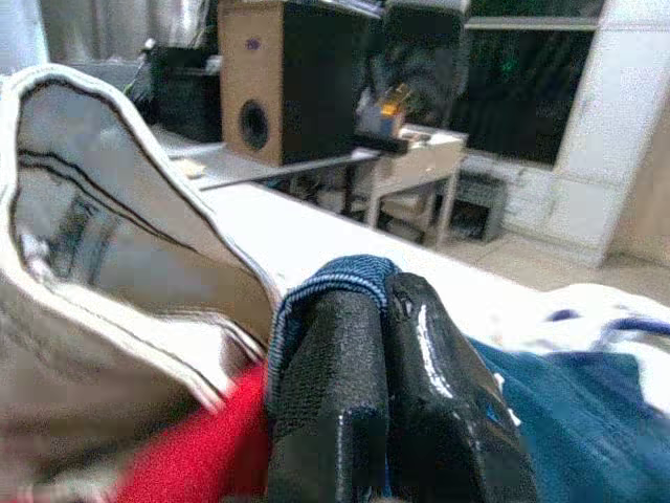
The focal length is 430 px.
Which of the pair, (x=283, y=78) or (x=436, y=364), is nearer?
(x=436, y=364)

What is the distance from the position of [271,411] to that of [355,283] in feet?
0.092

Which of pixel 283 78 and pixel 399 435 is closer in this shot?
pixel 399 435

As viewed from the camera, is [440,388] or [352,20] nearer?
[440,388]

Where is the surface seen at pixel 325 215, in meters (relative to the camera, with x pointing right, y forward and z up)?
(-0.024, 0.727, 0.059)

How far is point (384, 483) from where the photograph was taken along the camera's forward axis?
60mm

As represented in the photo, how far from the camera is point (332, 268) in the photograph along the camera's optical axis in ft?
0.272

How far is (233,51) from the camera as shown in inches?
36.52

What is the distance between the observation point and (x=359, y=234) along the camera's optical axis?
660 mm

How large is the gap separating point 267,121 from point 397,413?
0.934m

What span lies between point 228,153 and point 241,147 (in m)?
0.036

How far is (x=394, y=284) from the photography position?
0.083 meters

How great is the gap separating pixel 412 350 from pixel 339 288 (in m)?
0.018

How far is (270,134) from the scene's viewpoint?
36.79 inches

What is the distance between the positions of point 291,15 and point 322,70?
130 millimetres

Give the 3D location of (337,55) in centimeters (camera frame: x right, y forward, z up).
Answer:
(-0.4, 93.9, 43.1)

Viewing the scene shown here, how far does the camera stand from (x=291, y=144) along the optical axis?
949mm

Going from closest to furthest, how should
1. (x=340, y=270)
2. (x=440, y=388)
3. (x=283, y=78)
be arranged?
(x=440, y=388)
(x=340, y=270)
(x=283, y=78)

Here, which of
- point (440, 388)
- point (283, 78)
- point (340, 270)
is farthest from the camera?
point (283, 78)

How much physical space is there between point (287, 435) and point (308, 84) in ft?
3.097

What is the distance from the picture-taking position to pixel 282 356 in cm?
7.8

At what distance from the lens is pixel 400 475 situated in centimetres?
6.2

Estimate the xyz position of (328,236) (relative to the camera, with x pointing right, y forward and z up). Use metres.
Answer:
(-0.017, 0.643, 0.021)
